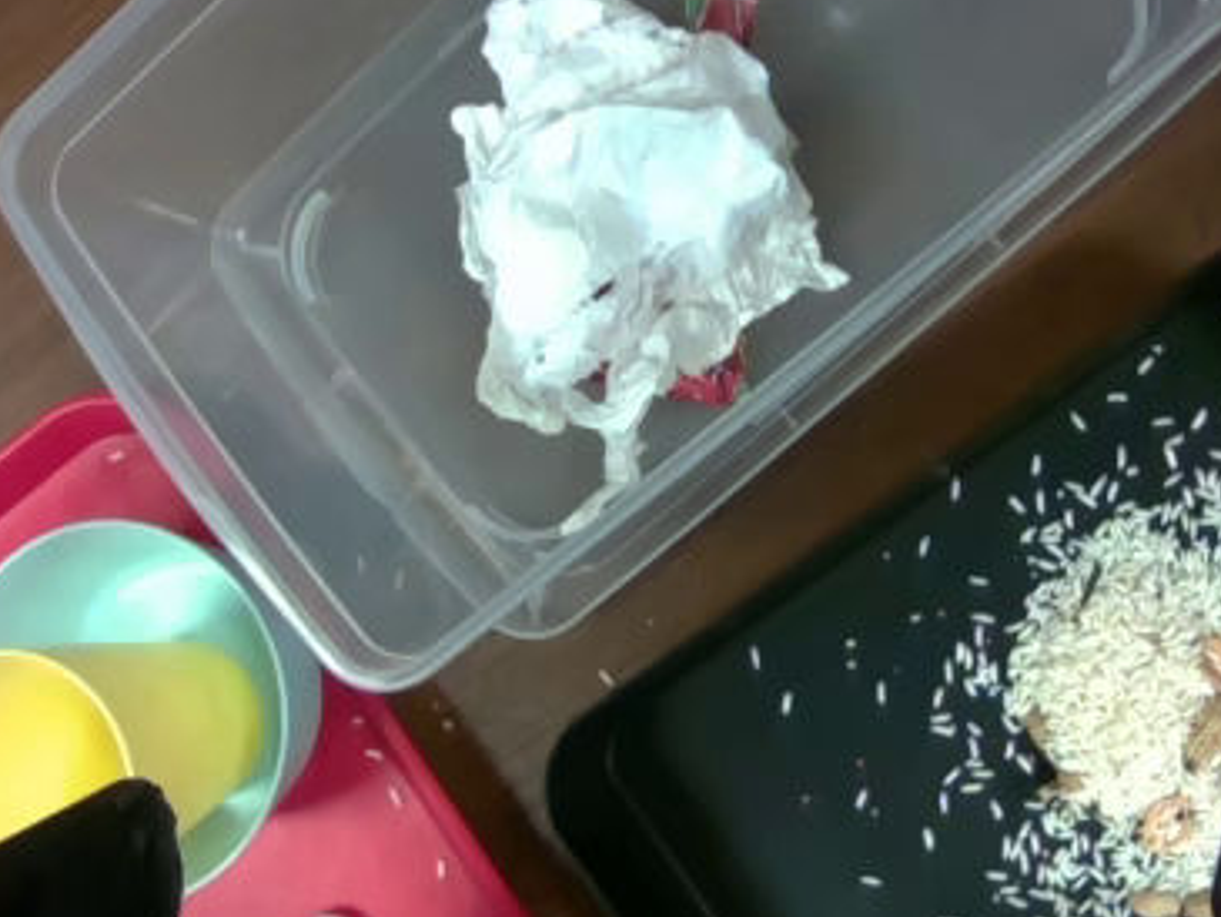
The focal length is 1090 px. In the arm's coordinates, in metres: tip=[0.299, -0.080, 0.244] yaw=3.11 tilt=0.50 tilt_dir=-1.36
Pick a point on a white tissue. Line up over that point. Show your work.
White tissue: pixel (633, 195)
Going straight down, the gripper lands at: (806, 590)
Offset right in the image ≈ -0.047 m
Offset up in the image ≈ 0.116 m
Image right, in the arm's axes = (cos(yaw), sin(yaw)) = (cos(3.11), sin(3.11)) = (-1.000, 0.032)
Image up, in the arm's axes = (-sin(yaw), cos(yaw)) = (-0.032, -1.000)
Move = offset right × image right + offset up × image up = -0.047 × (-1.000, 0.032) + 0.116 × (-0.032, -1.000) = (0.043, -0.118) m
Target = tip + move = (0.299, -0.080) + (0.043, -0.118) = (0.342, -0.198) m
Length of the move = √(0.043² + (-0.118)²) = 0.126 m
Lined up before the move (within 0.02 m)? 0.126 ≥ 0.02, so no
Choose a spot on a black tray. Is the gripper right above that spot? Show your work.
Black tray: pixel (717, 831)
Going straight down, the gripper lands at: (806, 590)
Offset right in the image ≈ -0.029 m
Offset up in the image ≈ -0.078 m
Image right, in the arm's axes = (cos(yaw), sin(yaw)) = (cos(3.11), sin(3.11)) = (-1.000, 0.032)
Image up, in the arm's axes = (-sin(yaw), cos(yaw)) = (-0.032, -1.000)
Move = offset right × image right + offset up × image up = -0.029 × (-1.000, 0.032) + (-0.078) × (-0.032, -1.000) = (0.031, 0.077) m
Target = tip + move = (0.299, -0.080) + (0.031, 0.077) = (0.330, -0.003) m
Length of the move = √(0.031² + 0.077²) = 0.083 m
Lined up (within 0.02 m)? 0.083 ≥ 0.02, so no
